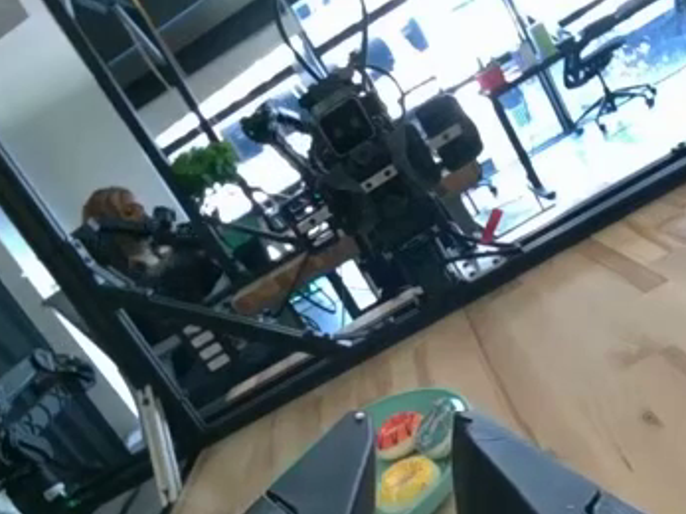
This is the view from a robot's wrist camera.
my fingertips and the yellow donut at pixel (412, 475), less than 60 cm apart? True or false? True
